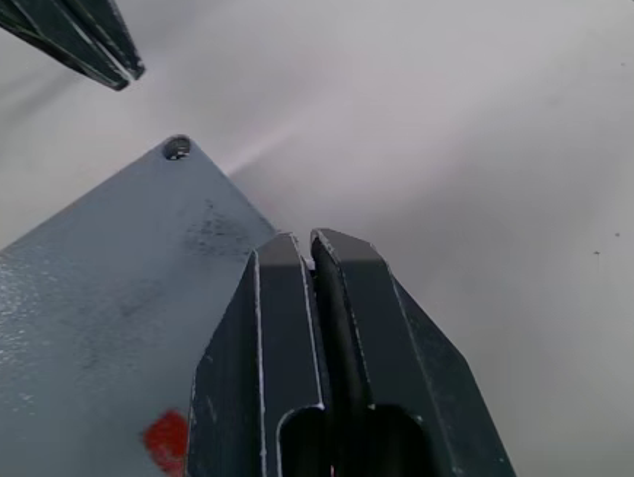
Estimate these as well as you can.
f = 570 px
Is the spot at pixel (146,206) less than 7 inches out from the lens? Yes.
what depth is the spot at pixel (32,301) at
Answer in a sentence. From the viewpoint of this photo, the spot at pixel (32,301) is 4.8 inches away.
Along the viewing direction, how far away is the spot at pixel (368,327)? Answer in a sentence. In this image, the depth of the spot at pixel (368,327) is roughly 2.7 inches.
Checking: how far is the spot at pixel (573,83) from my camera right now? Answer in a sentence. The depth of the spot at pixel (573,83) is 8.5 inches.
the depth at the spot at pixel (305,105)? Answer in a sentence. From the viewpoint of this photo, the spot at pixel (305,105) is 8.8 inches away.
Please compute the straight-line distance between the spot at pixel (32,301) and the spot at pixel (305,105). Answer in a sentence. The straight-line distance between the spot at pixel (32,301) and the spot at pixel (305,105) is 5.3 inches.
Determine the distance from the spot at pixel (50,308) to the spot at pixel (76,328). Answer in a sentence. The distance from the spot at pixel (50,308) to the spot at pixel (76,328) is 0.3 inches.
What's the z-distance of the spot at pixel (50,308) from the camera? Answer in a sentence. The spot at pixel (50,308) has a depth from the camera of 4.7 inches.
